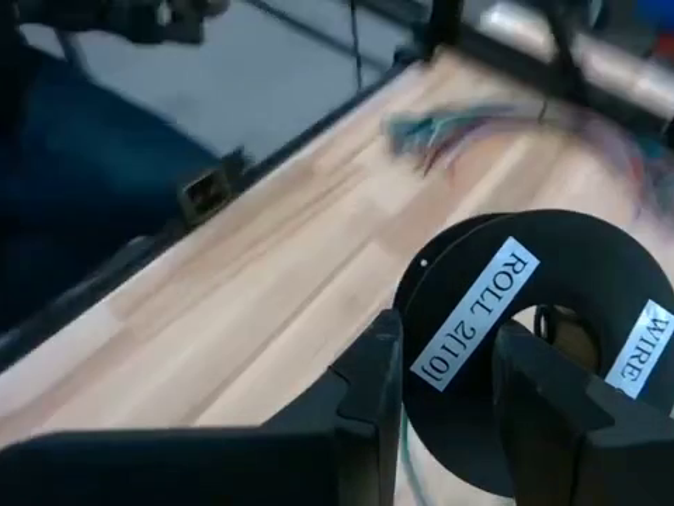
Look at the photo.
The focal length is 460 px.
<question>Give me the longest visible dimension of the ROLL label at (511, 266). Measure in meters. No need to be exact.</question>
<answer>0.04 m, roughly.</answer>
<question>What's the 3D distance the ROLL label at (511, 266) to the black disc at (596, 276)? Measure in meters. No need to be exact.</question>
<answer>The distance is about 0.02 m.</answer>
